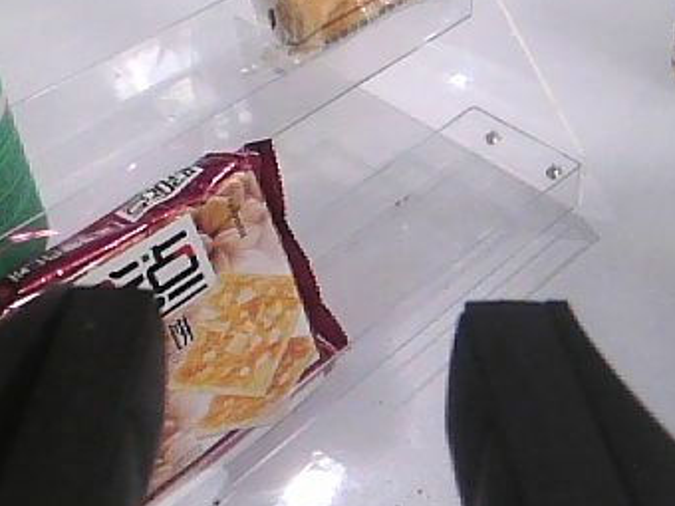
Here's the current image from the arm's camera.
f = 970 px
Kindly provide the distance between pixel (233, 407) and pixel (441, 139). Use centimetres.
24.3 centimetres
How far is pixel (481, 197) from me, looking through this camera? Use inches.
22.3 inches
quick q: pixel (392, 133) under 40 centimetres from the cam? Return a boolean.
false
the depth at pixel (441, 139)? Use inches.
23.7 inches
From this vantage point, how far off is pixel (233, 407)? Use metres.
0.435 metres
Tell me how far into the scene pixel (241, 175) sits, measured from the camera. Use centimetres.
40.4 centimetres
